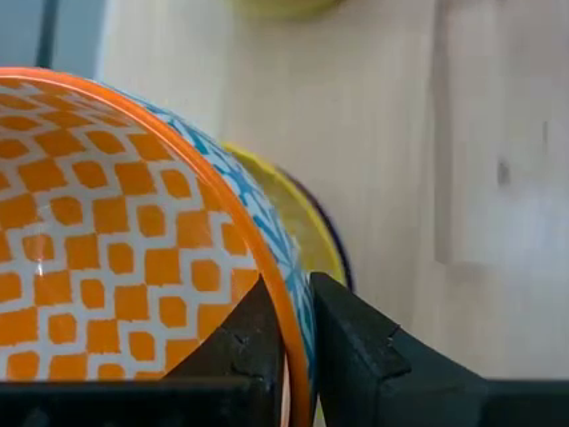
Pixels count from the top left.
Where along the depth axis is the bowl at (27, 251), counting from the camera?
13.7 cm
How far apart are the spot at pixel (11, 220) and the bowl at (27, 251) in real space, point to point?
1.1 cm
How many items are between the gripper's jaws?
There is one item between the jaws.
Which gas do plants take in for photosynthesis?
Plants take in carbon dioxide.
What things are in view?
Patterned bowl, yellow round dishes, black gripper, pale wooden surface
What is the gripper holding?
It is holding the rim of a bowl patterned orange and white inside and blue outside.
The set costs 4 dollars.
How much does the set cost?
The set costs 4 dollars.
the depth at the spot at pixel (125, 186)?
12.9 cm
Check whether the spot at pixel (292, 171) lies at a greater depth than the spot at pixel (568, 156). Write 1 for yes and 0 for no.
0
